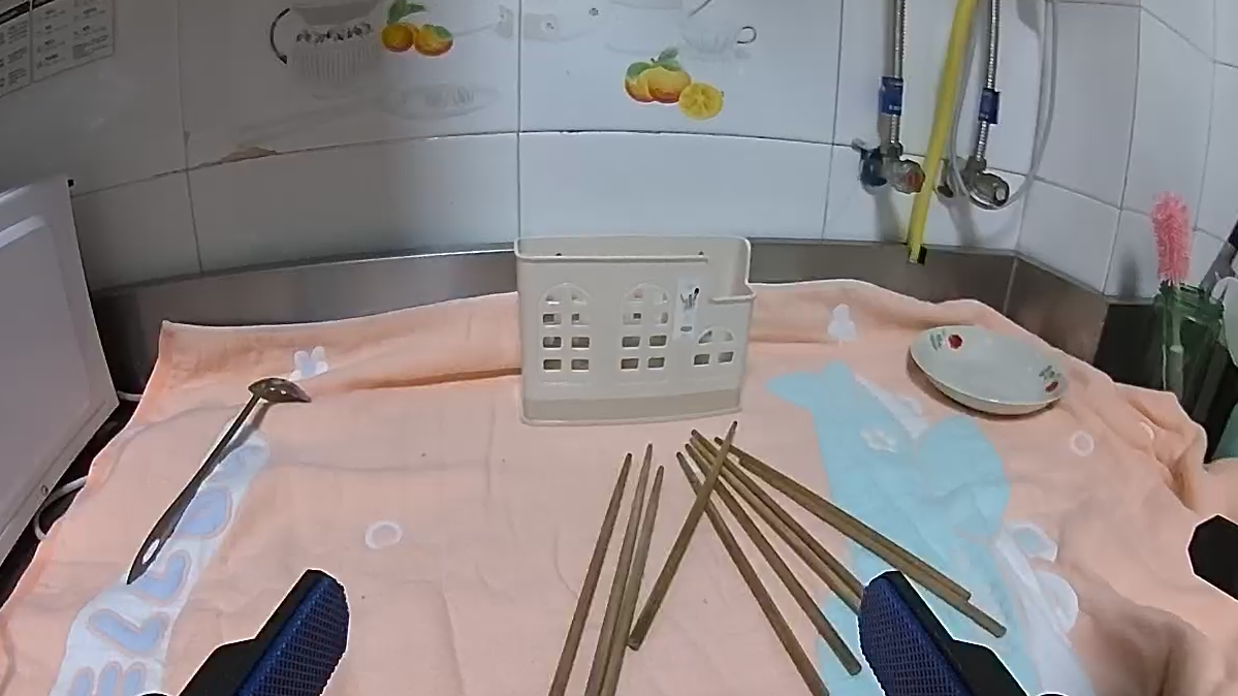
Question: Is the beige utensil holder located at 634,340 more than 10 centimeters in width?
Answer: Yes

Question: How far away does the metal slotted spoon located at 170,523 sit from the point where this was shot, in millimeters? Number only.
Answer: 372

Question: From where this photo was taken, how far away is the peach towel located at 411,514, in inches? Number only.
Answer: 16.3

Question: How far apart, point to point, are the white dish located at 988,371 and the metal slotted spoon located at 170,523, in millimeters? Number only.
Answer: 793

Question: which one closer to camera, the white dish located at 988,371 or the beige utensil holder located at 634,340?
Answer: beige utensil holder

